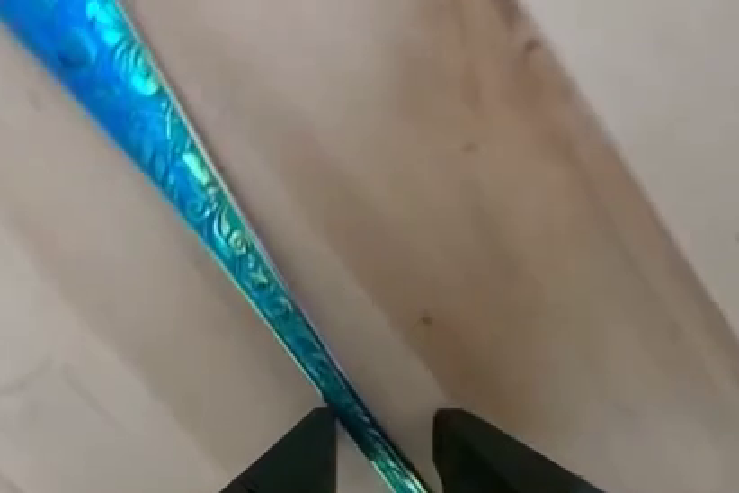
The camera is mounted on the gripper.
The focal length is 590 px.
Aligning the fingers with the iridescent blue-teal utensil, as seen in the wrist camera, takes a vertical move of 2.6 inches up.
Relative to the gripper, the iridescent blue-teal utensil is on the left.
